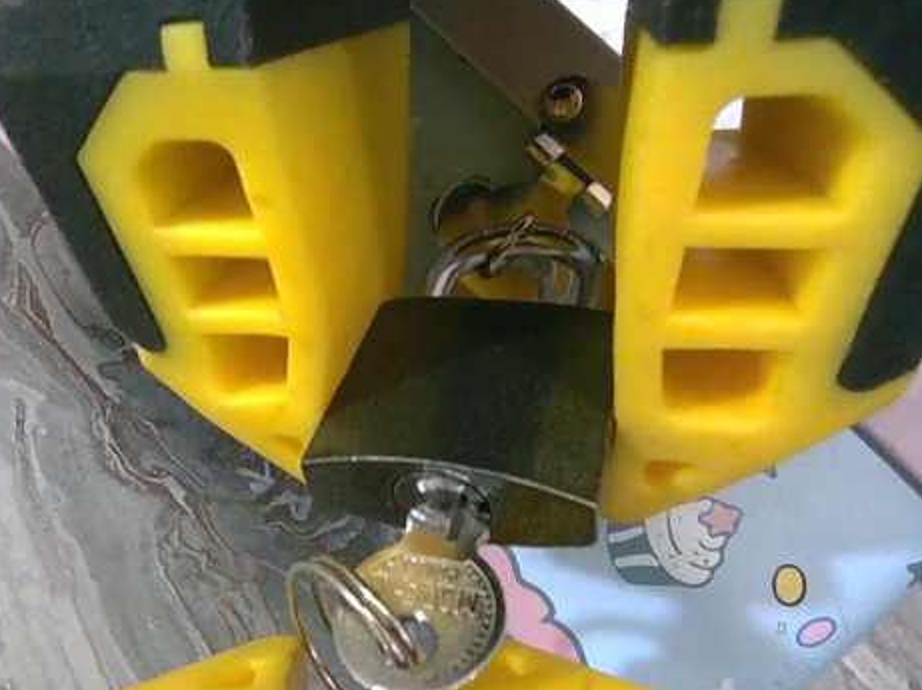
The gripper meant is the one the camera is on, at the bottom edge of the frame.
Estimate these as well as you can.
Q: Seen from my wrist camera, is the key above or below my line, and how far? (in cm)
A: 2.4 up
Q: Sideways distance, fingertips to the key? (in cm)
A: 0.5 right
